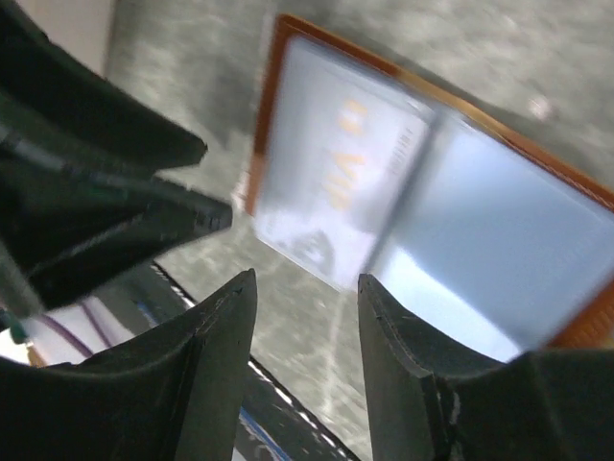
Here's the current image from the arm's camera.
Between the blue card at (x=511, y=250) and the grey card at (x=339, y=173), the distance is 6.9 centimetres.
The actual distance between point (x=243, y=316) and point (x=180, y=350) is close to 4.3 centimetres.
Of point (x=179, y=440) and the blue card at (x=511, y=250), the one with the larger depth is the blue card at (x=511, y=250).
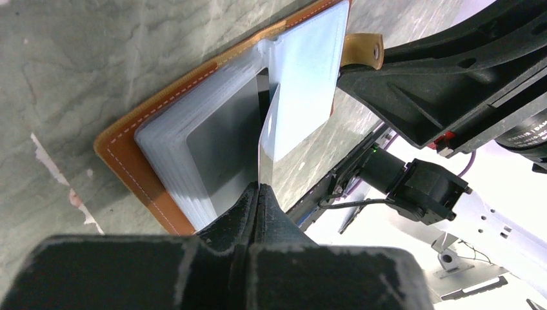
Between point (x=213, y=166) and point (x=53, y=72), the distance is 6.5 centimetres.
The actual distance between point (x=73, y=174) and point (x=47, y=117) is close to 2.5 centimetres.
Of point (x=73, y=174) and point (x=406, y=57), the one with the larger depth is point (x=406, y=57).
